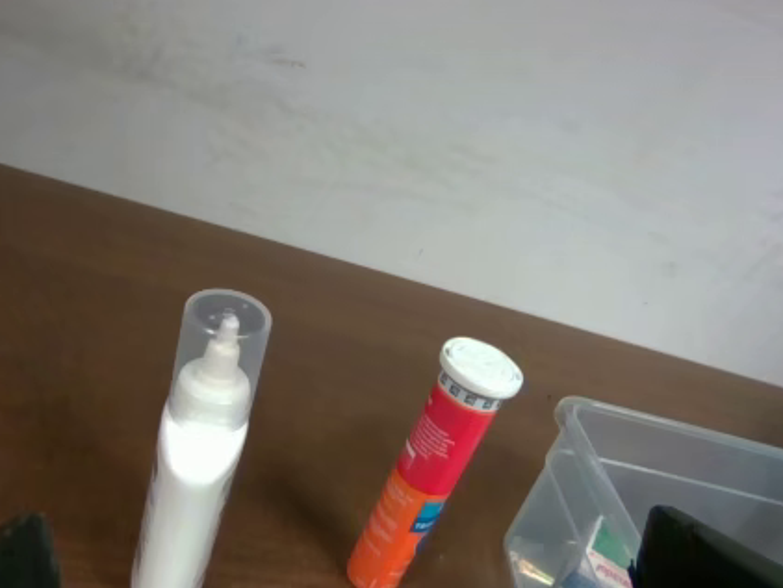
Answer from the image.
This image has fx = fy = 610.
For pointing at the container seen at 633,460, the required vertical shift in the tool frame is down.
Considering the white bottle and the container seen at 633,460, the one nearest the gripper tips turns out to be the white bottle.
